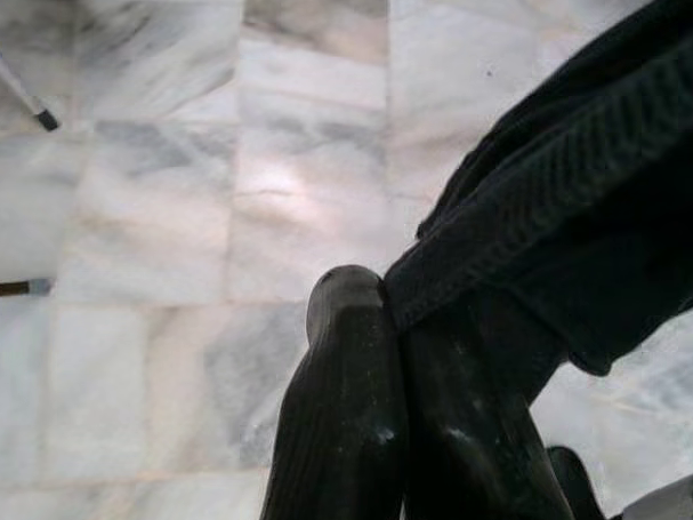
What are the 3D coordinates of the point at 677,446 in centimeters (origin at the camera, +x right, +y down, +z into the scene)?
(49.8, 28.0, 68.1)

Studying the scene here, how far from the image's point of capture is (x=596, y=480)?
25.75 inches

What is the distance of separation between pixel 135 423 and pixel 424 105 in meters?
0.735

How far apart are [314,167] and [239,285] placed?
0.250 metres

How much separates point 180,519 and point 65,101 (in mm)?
742

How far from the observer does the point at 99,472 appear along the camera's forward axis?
0.644m

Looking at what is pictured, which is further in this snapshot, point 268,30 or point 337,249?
point 268,30

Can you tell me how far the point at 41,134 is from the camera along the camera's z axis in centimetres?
82.8

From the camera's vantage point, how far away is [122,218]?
2.537ft

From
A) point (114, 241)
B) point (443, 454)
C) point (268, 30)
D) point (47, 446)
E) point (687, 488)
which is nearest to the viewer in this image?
point (443, 454)

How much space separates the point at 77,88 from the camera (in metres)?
0.860

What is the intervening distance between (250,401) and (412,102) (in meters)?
0.617

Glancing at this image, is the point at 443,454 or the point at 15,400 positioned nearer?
the point at 443,454

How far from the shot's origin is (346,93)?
0.886 m

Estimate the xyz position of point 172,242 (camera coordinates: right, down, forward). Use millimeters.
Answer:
(-285, -28, 761)

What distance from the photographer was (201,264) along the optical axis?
2.464 ft

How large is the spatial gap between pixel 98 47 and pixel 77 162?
10.06 inches

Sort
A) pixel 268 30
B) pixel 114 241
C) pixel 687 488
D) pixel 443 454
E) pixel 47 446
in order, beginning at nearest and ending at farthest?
1. pixel 443 454
2. pixel 687 488
3. pixel 47 446
4. pixel 114 241
5. pixel 268 30

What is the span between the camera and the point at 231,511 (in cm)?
63.7

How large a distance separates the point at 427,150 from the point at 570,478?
0.576 metres

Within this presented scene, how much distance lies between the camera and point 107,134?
830mm

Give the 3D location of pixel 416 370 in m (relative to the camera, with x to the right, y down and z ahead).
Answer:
(0.009, 0.015, 0.062)

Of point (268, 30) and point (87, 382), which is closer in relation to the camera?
point (87, 382)
